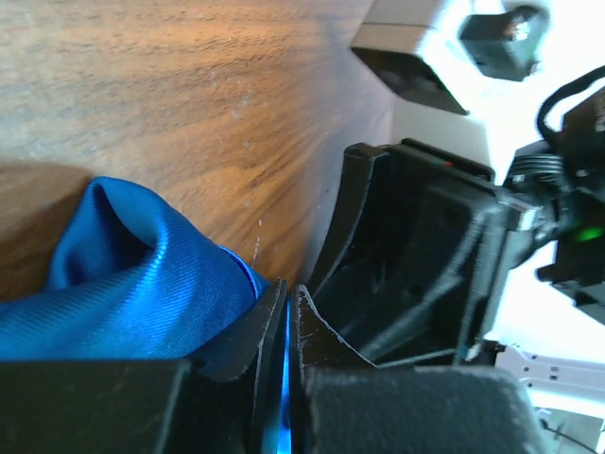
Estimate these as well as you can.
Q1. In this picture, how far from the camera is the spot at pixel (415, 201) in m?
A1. around 0.157 m

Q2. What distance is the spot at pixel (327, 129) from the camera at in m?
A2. around 0.181 m

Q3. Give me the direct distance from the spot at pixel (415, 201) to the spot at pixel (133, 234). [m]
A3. around 0.113 m

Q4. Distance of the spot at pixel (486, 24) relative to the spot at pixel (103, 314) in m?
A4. around 0.127 m

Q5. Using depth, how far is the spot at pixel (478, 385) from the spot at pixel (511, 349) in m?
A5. around 0.512 m

